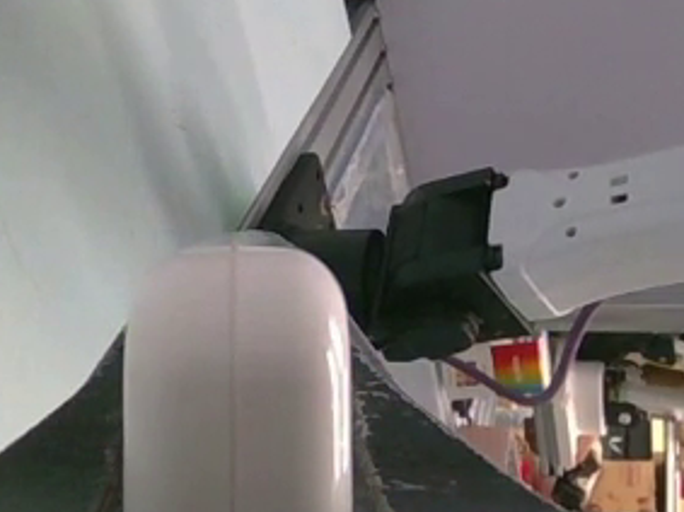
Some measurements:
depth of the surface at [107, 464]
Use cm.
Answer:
Looks like 9.5 centimeters.
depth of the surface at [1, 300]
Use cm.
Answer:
The surface at [1, 300] sits about 37.7 centimeters away.
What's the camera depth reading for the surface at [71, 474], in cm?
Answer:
That's 9.3 centimeters.
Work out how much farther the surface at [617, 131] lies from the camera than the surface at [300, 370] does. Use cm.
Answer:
75.2 centimeters farther.
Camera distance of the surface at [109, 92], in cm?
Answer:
It's 45.2 centimeters away.
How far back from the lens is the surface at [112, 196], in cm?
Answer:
Looks like 45.2 centimeters.
